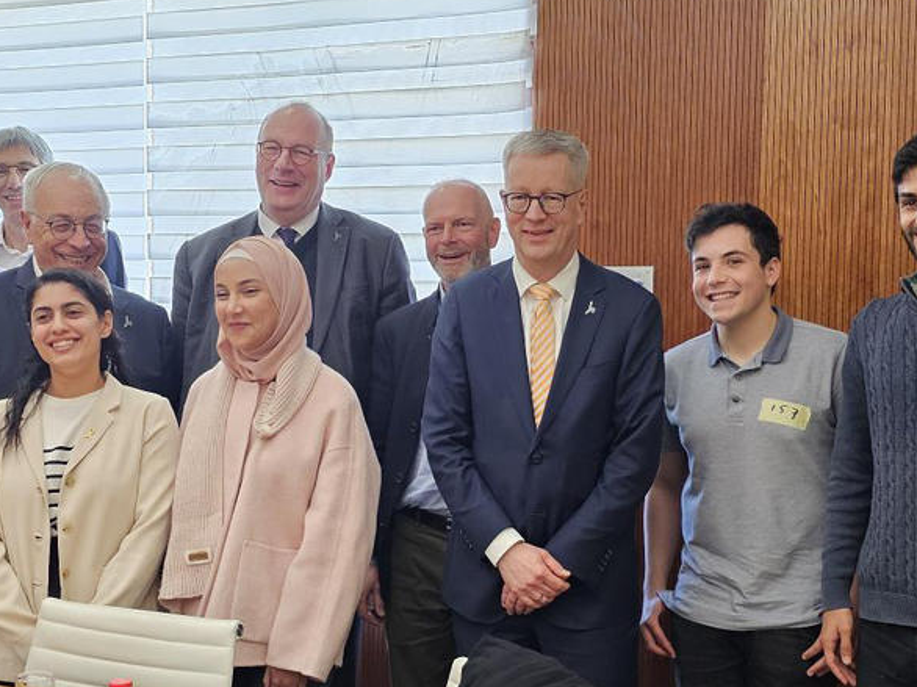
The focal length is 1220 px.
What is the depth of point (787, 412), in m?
3.088
